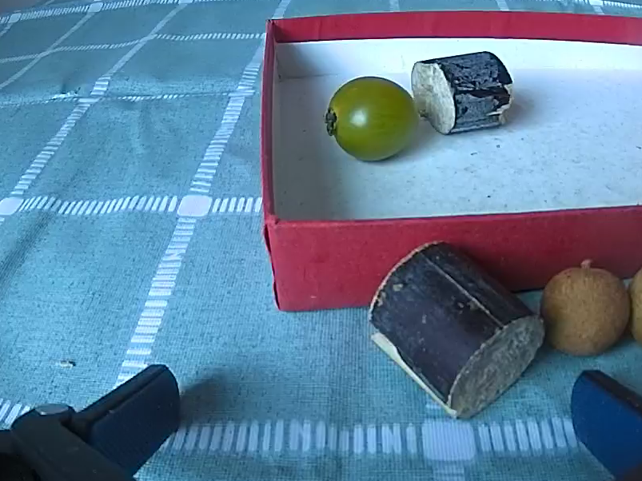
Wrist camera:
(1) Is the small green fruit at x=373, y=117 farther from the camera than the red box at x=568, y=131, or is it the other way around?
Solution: The red box.
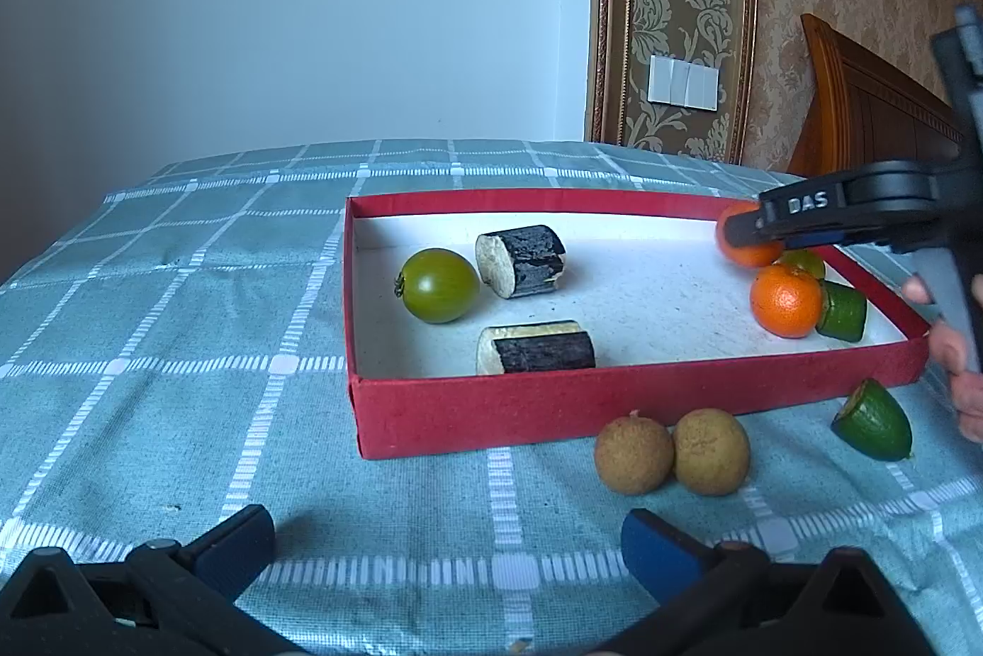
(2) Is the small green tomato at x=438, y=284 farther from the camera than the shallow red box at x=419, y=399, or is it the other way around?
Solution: The small green tomato.
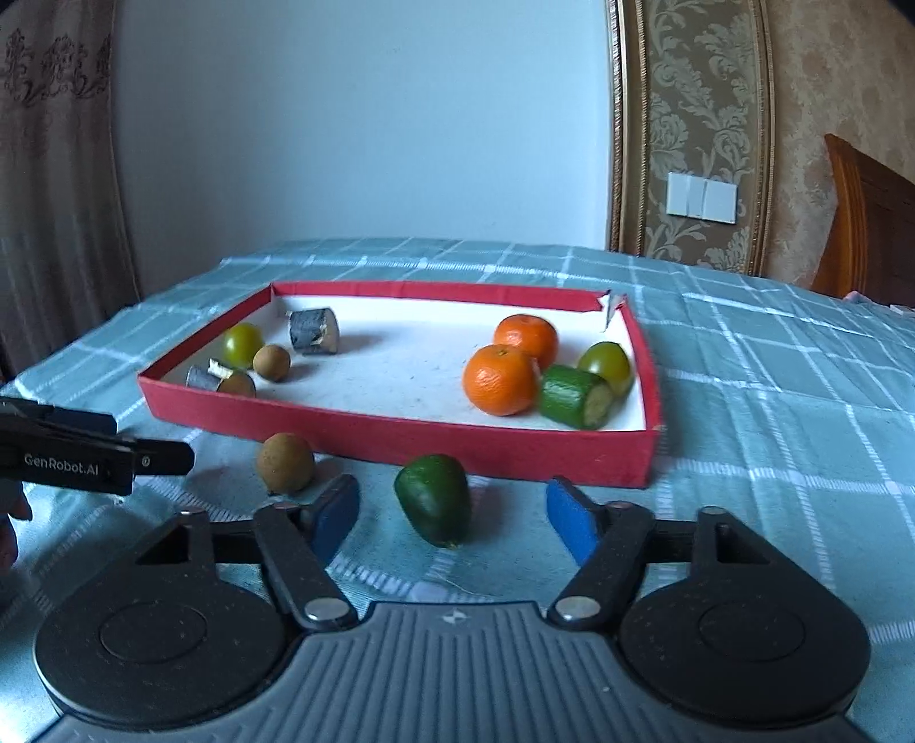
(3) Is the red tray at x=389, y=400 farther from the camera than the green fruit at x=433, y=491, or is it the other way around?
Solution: The red tray.
